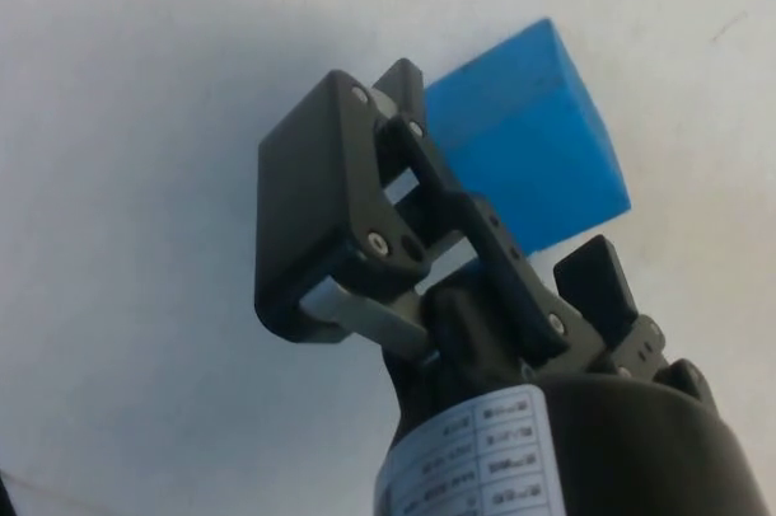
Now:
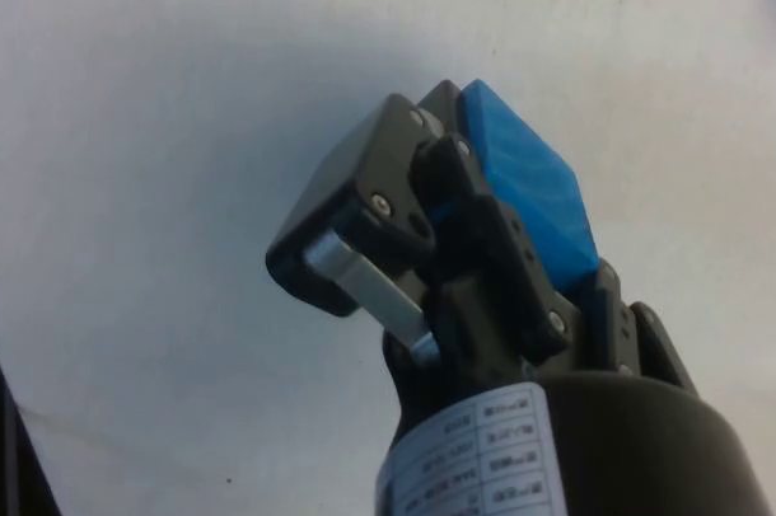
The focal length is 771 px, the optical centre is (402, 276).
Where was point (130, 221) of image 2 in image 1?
[128, 264]
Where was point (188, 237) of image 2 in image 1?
[194, 282]
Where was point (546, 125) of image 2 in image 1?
hidden
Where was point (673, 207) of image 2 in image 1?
[753, 269]
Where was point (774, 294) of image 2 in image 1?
out of view
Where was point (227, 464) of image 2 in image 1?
out of view
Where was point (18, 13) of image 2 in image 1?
[3, 27]
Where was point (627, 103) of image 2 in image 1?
[713, 152]
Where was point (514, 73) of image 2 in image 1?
hidden
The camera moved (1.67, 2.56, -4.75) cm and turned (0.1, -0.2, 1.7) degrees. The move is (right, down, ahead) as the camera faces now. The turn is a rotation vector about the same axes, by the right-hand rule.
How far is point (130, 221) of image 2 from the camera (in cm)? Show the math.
In image 1: (128, 264)
Lens distortion: small
Without the rotation = (128, 264) rotated by (-0.1, 0.2, -1.7) degrees = (131, 273)
Disparity in y = 273 - 221 = 52 px
Pixels from centre = 273 - 276 = -3 px
Depth = (focal length * move down - pixels from centre * move ahead) / disparity = (771 * 2.56 - (-3) * (-4.75)) / 52 = (1973.76 - 14.25) / 52 = 1959.51 / 52 = 37.7 cm
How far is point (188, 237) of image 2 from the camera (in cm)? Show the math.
In image 1: (194, 282)
Lens distortion: small
Without the rotation = (194, 282) rotated by (-0.1, 0.2, -1.7) degrees = (197, 289)
Disparity in y = 289 - 237 = 52 px
Pixels from centre = 289 - 276 = 13 px
Depth = (focal length * move down - pixels from centre * move ahead) / disparity = (771 * 2.56 - 13 * (-4.75)) / 52 = (1973.76 - (-61.75)) / 52 = 2035.51 / 52 = 39.1 cm
